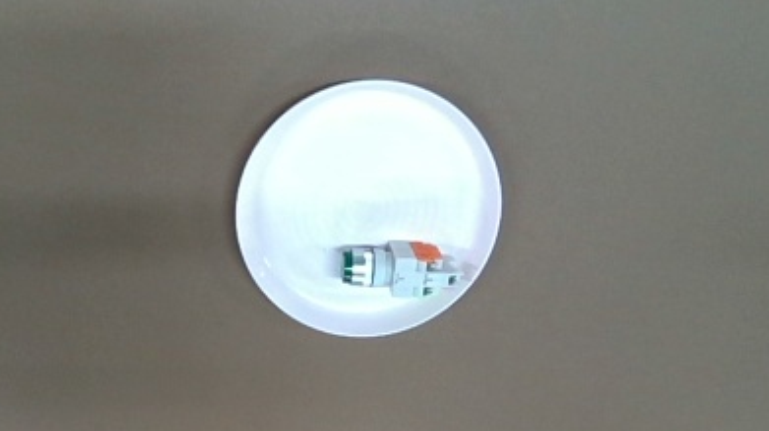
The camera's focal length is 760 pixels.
Width-wise, the plate @ x=368, y=162 comes in at 18.5 centimeters.
The distance from the camera to the plate @ x=368, y=162 is 52.4 centimeters.
